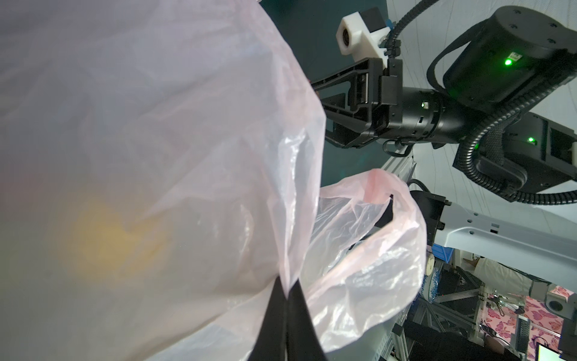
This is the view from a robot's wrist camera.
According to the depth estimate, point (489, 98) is 182 millimeters from the camera.
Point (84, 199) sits 170 millimeters from the camera.
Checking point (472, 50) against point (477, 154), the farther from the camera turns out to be point (477, 154).
